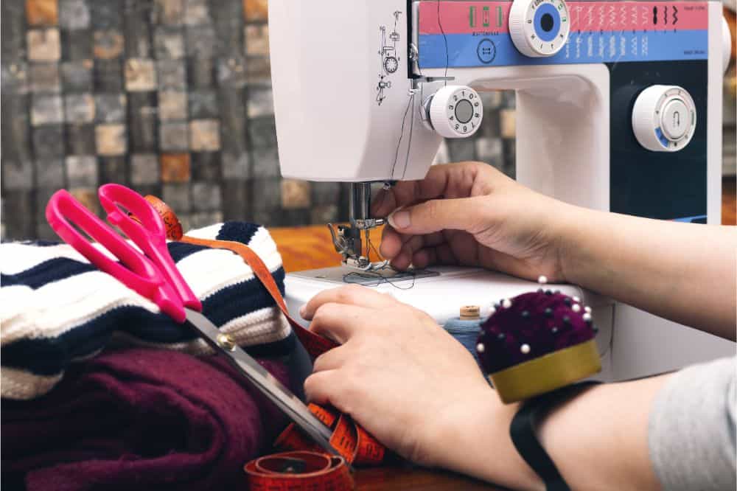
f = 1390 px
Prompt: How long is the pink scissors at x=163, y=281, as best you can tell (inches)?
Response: 7.9in

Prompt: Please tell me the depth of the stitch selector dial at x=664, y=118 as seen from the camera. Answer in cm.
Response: 104.2cm

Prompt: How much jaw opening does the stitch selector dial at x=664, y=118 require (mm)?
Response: 48mm

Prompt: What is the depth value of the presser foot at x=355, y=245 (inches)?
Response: 38.2in

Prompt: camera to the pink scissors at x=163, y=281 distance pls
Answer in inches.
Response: 28.3in

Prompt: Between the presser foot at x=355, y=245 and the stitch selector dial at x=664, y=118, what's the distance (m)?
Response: 0.261m

